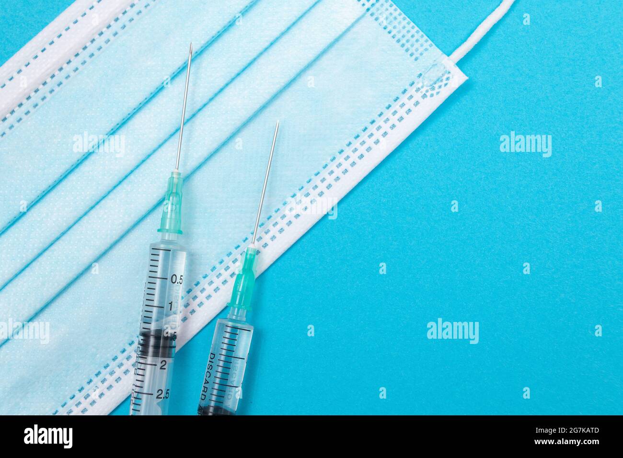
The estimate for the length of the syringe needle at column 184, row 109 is four centimetres.
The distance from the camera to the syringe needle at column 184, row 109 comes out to eighteen centimetres.
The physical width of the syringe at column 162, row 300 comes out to one centimetre.
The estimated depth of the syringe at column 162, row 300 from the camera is eighteen centimetres.
